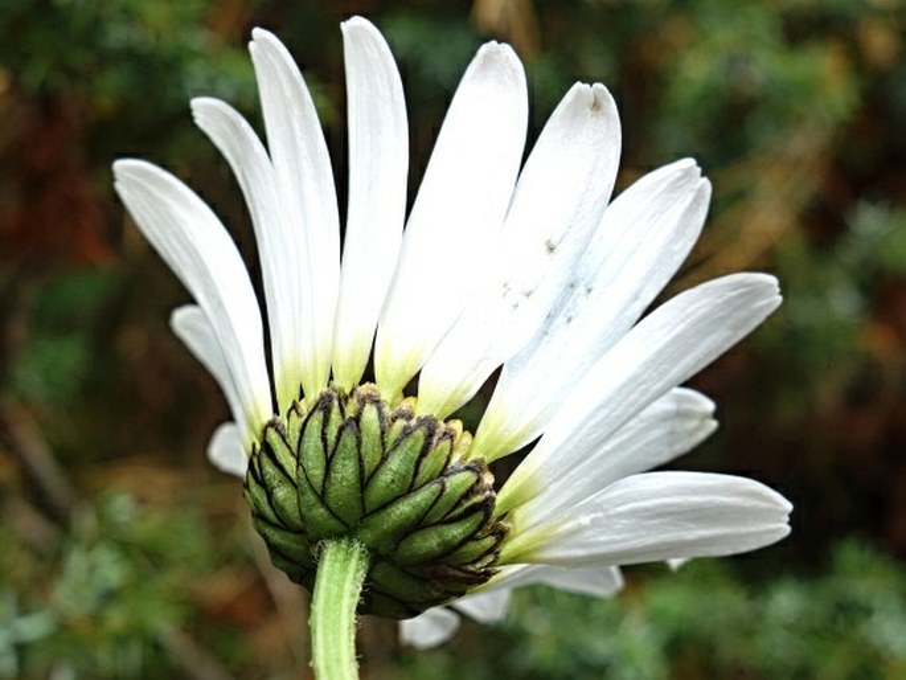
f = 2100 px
Query: Tell me the distance from the viewpoint to the white daisy petal at <370, 195>. Use a full sentence.
Result: From where the picture was taken, the white daisy petal at <370, 195> is about 12.1 cm away.
Query: Tell me the distance from the viewpoint to the curved petal at <302, 197>. Use a full sentence.
Result: From where the picture was taken, the curved petal at <302, 197> is about 12.1 cm away.
Query: Tell me the distance from the viewpoint to the green involucre at <377, 499>. Use a full sentence.
Result: From where the picture was taken, the green involucre at <377, 499> is about 11.5 cm away.
Query: Tell me the distance from the viewpoint to point <687, 424>. Use a full sentence.
Result: From where the picture was taken, point <687, 424> is about 12.7 cm away.
Query: Tell me the distance from the viewpoint to point <345, 320>. Use a full sentence.
Result: From where the picture was taken, point <345, 320> is about 12.1 cm away.
Query: Tell me the distance from the viewpoint to point <577, 483>. Use a full sentence.
Result: From where the picture was taken, point <577, 483> is about 11.9 cm away.
Query: What's the depth to point <538, 170>? Use a full sentence.
Result: Point <538, 170> sits 11.7 cm from the camera.
